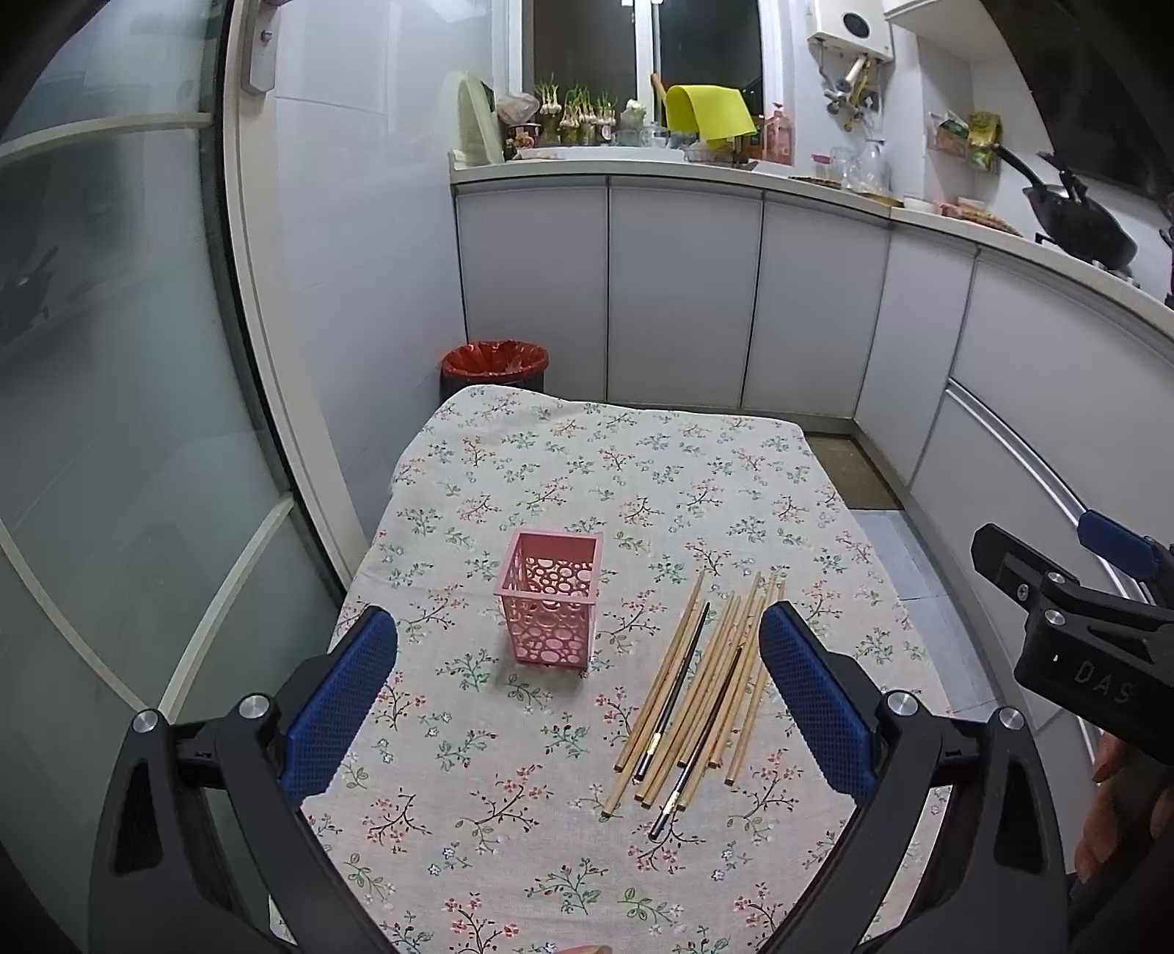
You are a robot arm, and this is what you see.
**Where in the image do you see the floral tablecloth, and how far from the camera (in mm)?**
(624,478), 614 mm

**is there a pink perforated square holder here**
yes

